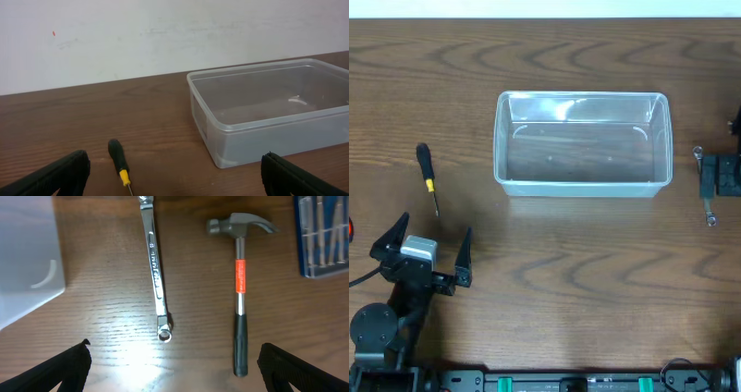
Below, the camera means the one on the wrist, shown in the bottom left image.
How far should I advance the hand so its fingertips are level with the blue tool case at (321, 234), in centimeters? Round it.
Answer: About 11 centimeters.
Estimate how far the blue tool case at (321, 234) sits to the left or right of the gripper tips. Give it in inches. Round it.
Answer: Right 6 inches.
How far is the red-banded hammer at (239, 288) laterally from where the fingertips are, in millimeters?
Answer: Right 68 millimeters.
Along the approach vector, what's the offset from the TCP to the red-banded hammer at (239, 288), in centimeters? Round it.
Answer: About 10 centimeters.
